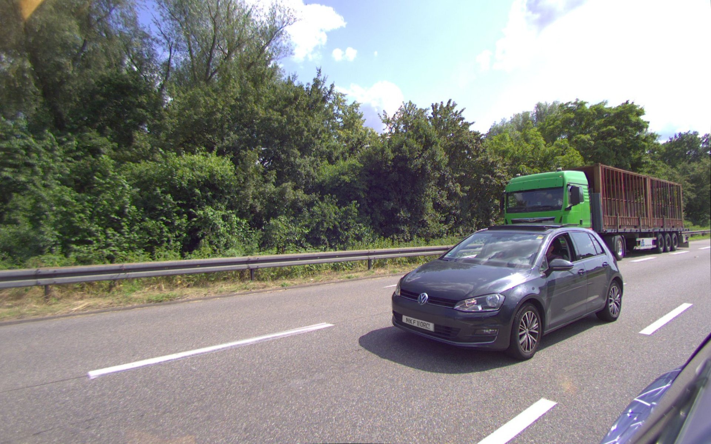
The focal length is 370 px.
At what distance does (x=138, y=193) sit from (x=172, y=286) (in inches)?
175

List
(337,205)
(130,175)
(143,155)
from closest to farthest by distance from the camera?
(130,175) → (143,155) → (337,205)

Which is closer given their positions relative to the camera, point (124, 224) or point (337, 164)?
point (124, 224)

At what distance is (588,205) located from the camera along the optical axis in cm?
1374

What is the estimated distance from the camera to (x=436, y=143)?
64.4 ft

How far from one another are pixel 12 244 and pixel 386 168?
42.6ft

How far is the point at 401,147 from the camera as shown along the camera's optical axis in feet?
56.2

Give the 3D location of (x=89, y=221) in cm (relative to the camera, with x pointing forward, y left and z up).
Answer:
(1032, 735, -10)

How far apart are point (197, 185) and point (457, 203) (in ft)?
45.3

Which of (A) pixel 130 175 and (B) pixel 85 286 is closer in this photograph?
(B) pixel 85 286

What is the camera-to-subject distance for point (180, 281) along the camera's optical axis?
29.1 feet

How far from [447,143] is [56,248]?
19913mm

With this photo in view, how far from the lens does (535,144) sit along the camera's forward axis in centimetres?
3095

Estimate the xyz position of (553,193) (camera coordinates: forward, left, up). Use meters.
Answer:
(14.93, -8.24, 0.94)

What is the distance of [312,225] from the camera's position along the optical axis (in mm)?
14641

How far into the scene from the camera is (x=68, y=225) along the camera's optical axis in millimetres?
10850

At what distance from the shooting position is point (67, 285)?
7819 millimetres

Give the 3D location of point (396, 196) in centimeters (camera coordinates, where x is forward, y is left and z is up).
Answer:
(1731, -215, 98)

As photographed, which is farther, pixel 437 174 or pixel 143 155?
pixel 437 174

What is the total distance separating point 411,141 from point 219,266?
422 inches

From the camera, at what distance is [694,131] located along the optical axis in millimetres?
57372

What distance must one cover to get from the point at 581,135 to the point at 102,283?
39928 millimetres

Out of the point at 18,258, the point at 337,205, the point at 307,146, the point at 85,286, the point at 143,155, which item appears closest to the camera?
the point at 85,286
